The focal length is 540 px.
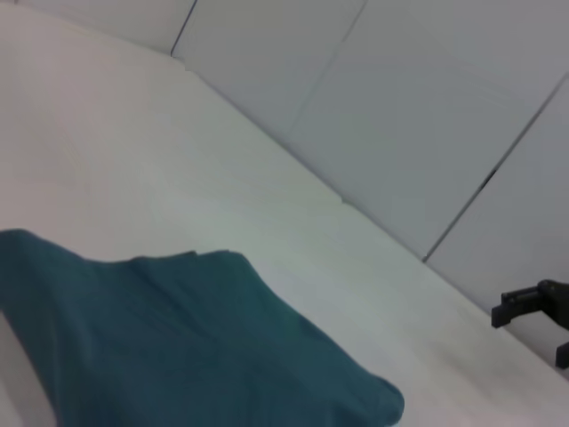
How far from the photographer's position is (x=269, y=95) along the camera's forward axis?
114.0 cm

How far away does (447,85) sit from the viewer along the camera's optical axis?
36.03 inches

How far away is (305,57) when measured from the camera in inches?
42.69

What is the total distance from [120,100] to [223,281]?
16.75 inches

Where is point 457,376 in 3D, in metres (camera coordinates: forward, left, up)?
(0.619, -0.203, -0.182)

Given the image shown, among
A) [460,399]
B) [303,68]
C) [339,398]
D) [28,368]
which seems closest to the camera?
[28,368]

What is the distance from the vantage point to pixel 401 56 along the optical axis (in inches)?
37.91

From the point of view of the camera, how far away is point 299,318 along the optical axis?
1.702ft

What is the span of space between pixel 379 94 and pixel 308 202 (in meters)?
0.261

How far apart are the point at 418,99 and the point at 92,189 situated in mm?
617

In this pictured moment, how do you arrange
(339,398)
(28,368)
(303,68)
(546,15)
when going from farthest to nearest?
(303,68), (546,15), (339,398), (28,368)

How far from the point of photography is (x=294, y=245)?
690mm

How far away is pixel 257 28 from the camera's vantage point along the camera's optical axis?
1.151 meters

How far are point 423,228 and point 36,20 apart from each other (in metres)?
0.756

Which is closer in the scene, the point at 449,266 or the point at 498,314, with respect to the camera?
the point at 498,314

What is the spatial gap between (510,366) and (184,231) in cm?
48.8

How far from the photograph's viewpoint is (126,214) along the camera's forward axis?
531mm

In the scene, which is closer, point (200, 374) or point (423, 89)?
point (200, 374)

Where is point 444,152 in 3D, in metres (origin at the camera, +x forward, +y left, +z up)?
(0.921, -0.281, 0.108)

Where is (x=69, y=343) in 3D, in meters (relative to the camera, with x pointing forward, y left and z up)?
(0.339, 0.129, -0.079)

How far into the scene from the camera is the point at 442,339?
2.268ft

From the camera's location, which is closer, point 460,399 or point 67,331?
point 67,331

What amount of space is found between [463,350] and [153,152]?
475 mm
